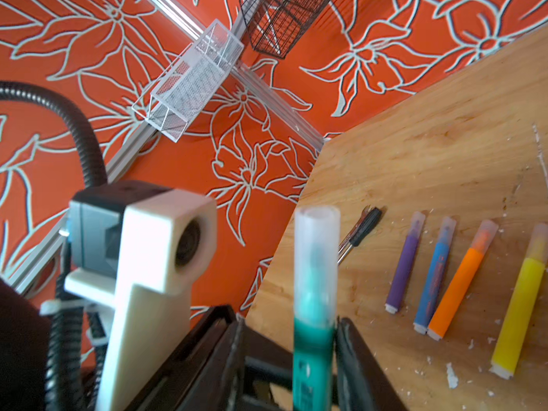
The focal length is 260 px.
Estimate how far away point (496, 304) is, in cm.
25.4
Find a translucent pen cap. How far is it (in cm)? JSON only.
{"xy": [317, 219], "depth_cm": 8.6}
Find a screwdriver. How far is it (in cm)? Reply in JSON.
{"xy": [372, 219], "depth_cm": 44.7}
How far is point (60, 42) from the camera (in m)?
0.590
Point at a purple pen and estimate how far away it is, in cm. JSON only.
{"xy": [395, 296], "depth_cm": 33.2}
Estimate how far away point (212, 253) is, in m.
0.121
